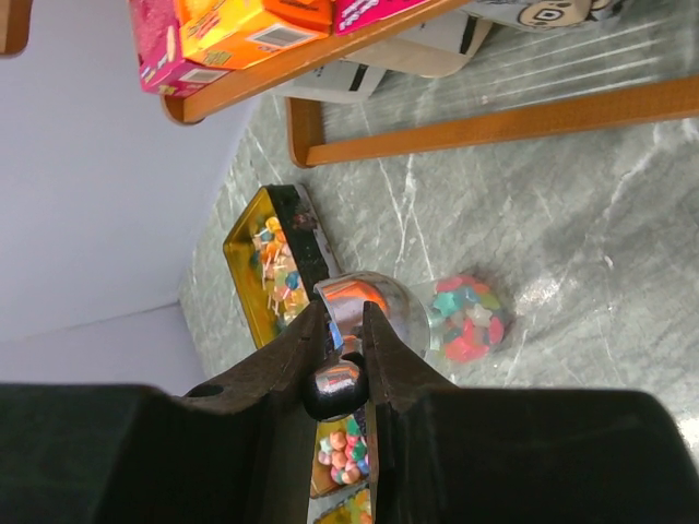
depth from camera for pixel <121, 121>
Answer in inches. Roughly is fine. 22 inches
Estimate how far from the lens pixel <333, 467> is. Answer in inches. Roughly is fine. 22 inches
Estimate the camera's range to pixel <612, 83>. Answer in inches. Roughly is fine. 10 inches
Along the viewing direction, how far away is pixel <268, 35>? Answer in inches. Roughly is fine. 9 inches
